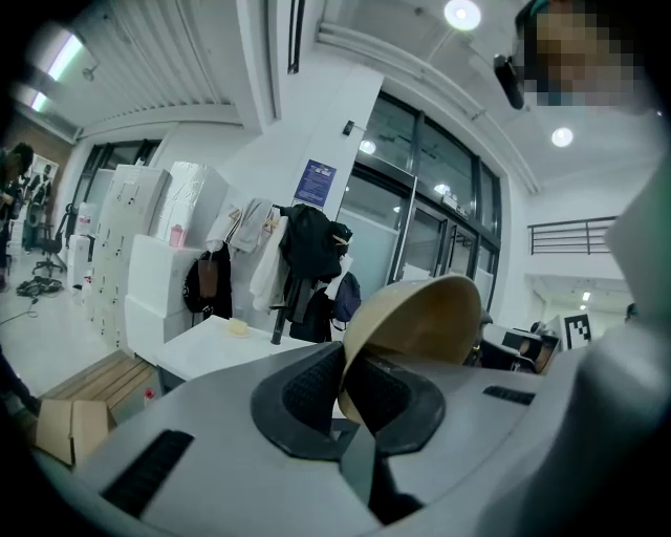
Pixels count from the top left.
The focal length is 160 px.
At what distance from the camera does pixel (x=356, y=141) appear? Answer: 1.53 m.
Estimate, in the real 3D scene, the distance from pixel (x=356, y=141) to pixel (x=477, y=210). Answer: 2.74 m.
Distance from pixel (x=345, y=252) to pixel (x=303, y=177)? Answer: 0.88 m.
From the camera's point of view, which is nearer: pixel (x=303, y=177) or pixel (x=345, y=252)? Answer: Pixel (x=345, y=252).
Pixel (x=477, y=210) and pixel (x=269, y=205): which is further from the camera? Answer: Pixel (x=477, y=210).
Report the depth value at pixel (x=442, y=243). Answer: 2.16 m.
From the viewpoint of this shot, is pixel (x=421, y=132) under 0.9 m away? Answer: No.
